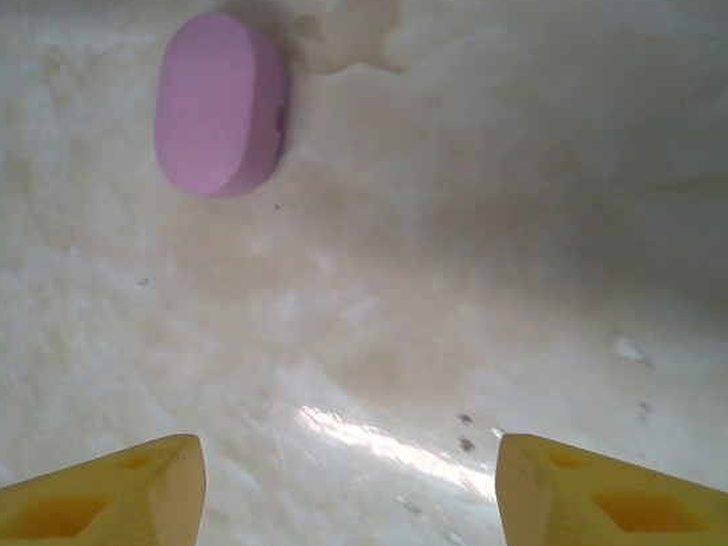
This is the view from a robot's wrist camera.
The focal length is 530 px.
Question: How far is the case laterally from where the fingertips are? Answer in a sentence.
Answer: The lateral shift required before the jaws line up with the case is 4.1 centimeters left.

Question: How far is the brown stain laterally from where the fingertips are? Answer in a sentence.
Answer: The lateral shift required before the jaws line up with the brown stain is 0.2 centimeters right.

Question: Camera-to-case range? Tell me briefly.
Answer: The camera is separated from the case by 16.7 centimeters.

